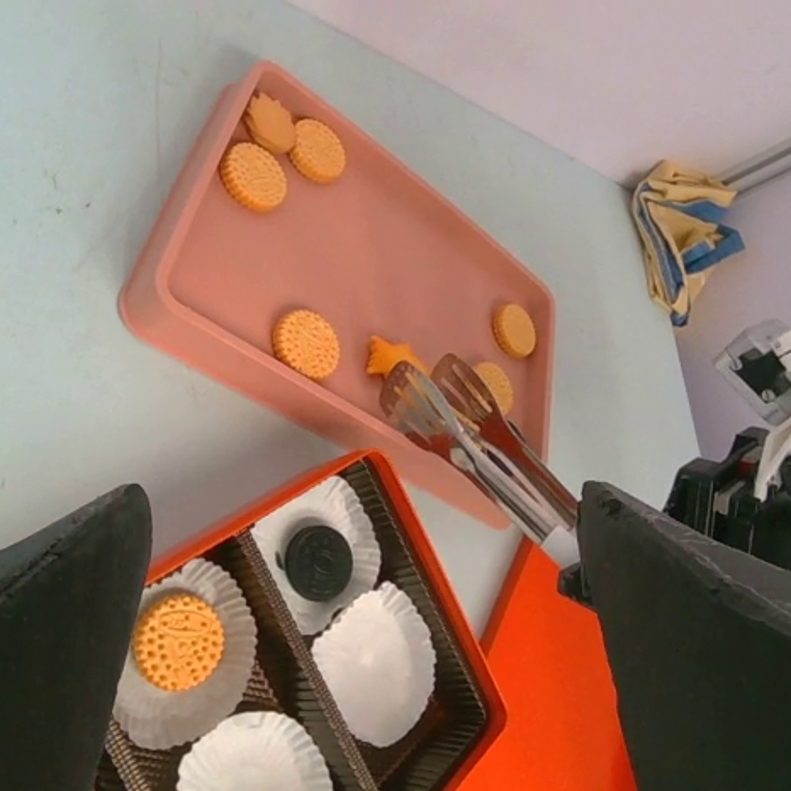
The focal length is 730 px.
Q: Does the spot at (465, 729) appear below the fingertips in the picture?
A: Yes.
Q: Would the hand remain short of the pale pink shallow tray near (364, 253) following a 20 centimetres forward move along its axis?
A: Yes.
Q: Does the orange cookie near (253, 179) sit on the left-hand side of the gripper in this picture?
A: Yes.
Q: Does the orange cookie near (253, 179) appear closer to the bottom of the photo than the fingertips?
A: No.
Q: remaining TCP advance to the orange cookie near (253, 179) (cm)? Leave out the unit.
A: 34.5
